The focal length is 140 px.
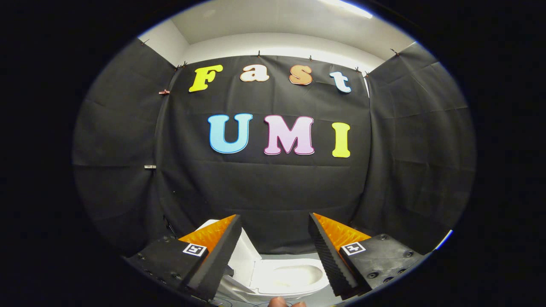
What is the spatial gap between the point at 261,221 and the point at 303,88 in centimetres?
124.9

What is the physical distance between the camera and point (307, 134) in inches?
38.82

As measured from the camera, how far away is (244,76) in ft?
3.275

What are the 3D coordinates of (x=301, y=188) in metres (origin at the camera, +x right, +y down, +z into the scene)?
(0.178, 0.237, 0.963)

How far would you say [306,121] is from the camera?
3.259 ft

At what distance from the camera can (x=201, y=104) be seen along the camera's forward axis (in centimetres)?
95.5

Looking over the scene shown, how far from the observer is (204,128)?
37.15 inches

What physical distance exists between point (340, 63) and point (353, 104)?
2.089ft

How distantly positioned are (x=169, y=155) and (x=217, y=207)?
0.648m

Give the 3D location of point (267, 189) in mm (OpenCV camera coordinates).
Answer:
(-63, 238, 946)

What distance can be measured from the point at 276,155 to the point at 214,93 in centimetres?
79.2

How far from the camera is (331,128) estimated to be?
1.005 meters

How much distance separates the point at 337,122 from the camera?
1.013 m

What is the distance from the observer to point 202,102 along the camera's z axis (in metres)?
0.956

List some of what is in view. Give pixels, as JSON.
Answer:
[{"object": "toilet lid", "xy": [245, 251]}]
